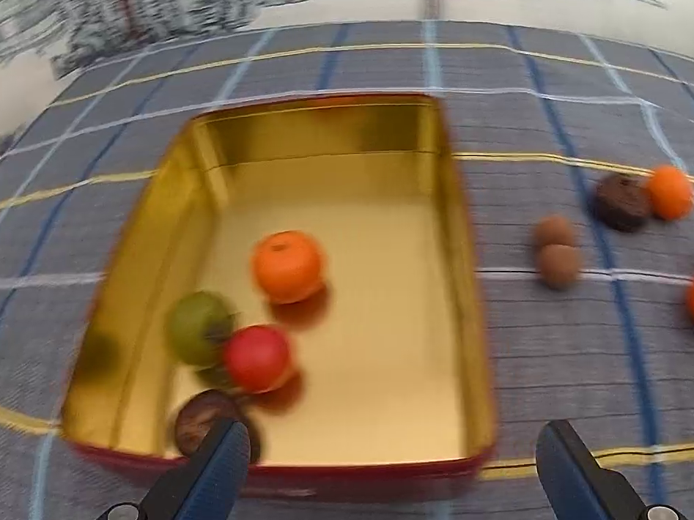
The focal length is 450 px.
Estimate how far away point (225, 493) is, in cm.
8.9
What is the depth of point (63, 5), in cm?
48.5
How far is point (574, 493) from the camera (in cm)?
8.4
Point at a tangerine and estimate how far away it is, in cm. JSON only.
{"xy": [285, 261], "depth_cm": 21.6}
